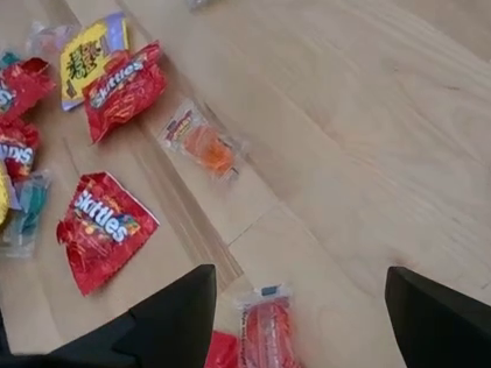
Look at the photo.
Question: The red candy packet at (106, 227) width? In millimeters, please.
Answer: 62

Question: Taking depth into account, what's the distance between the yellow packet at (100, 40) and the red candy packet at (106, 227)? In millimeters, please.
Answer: 184

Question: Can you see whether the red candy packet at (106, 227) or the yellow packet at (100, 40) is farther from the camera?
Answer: yellow packet

